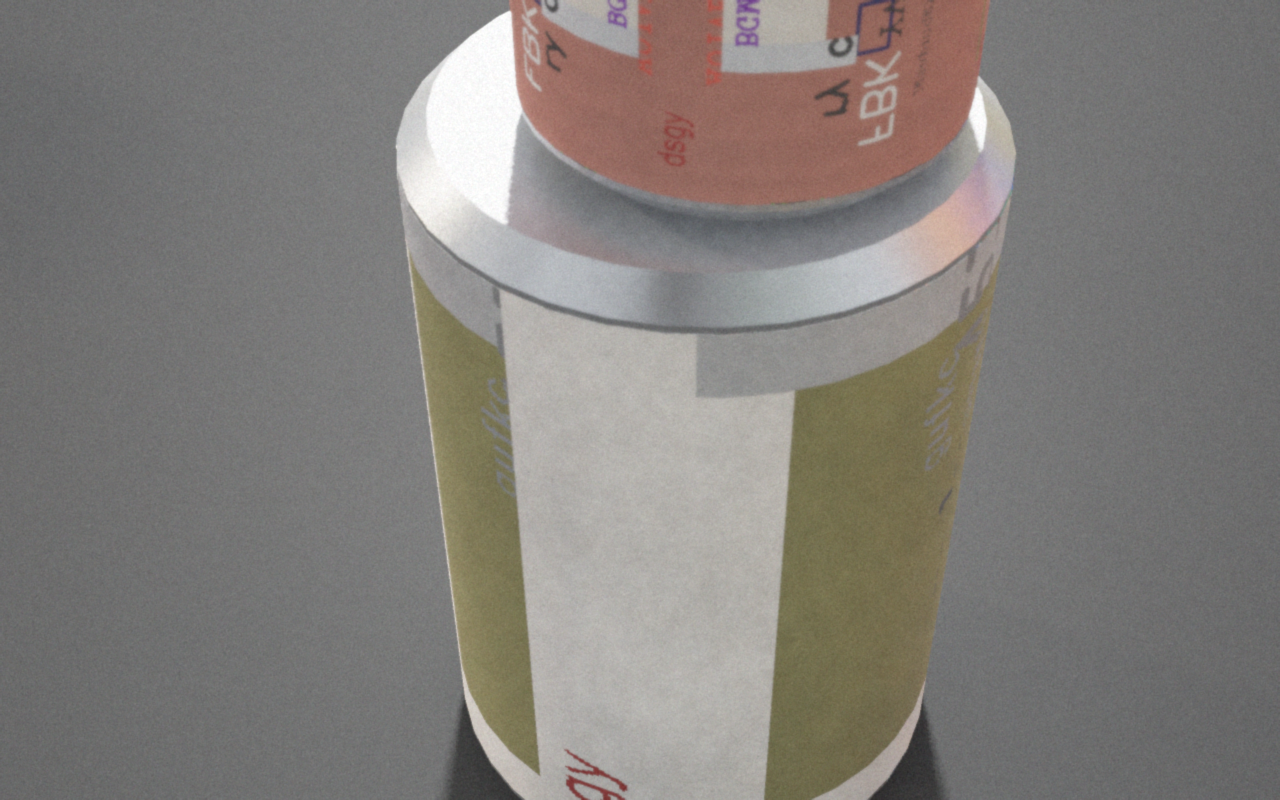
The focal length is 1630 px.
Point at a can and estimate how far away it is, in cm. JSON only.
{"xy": [690, 452], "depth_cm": 18.2}
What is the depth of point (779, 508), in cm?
18.9
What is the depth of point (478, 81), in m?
0.198
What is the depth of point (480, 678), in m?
0.237
